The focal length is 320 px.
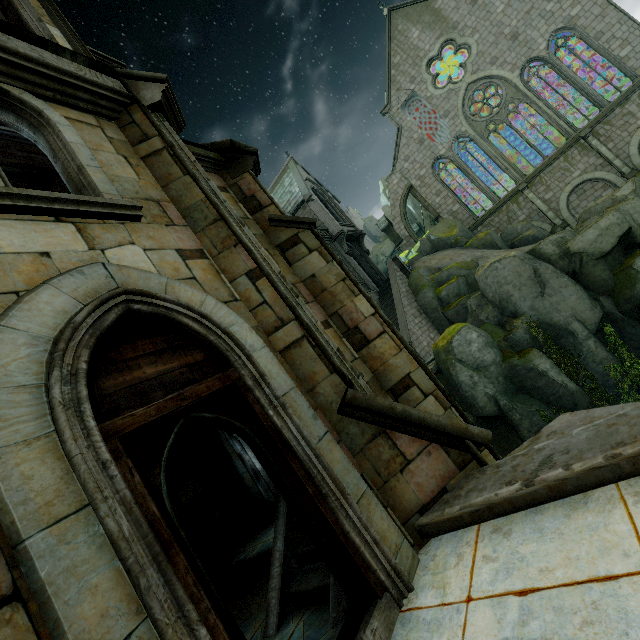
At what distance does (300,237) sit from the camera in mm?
6762

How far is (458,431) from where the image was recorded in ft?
12.7

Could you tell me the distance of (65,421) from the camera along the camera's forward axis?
2.17m

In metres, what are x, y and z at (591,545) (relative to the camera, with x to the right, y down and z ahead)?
(1.97, 1.63, 2.32)

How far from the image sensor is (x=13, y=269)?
8.80 feet

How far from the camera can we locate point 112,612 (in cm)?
182

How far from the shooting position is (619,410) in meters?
3.04

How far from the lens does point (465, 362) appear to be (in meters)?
14.4

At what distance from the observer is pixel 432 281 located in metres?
23.0

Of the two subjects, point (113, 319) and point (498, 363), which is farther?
point (498, 363)

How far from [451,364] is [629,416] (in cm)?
1210

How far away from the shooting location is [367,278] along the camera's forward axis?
26.1m

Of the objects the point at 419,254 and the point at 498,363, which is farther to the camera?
the point at 419,254

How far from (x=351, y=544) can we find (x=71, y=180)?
512cm

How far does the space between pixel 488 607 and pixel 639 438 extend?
5.83ft

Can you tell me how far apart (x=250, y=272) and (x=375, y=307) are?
2.88 meters

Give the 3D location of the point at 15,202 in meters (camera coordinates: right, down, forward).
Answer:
(-2.81, -1.08, 2.95)

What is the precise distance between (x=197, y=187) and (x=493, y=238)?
83.2ft

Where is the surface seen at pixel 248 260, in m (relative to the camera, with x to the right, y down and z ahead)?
(-1.00, -0.83, 4.46)

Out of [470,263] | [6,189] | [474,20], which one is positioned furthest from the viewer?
[474,20]

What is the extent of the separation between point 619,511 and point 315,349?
309 centimetres

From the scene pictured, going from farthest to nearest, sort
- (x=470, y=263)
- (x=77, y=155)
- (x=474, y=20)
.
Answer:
(x=474, y=20) > (x=470, y=263) > (x=77, y=155)
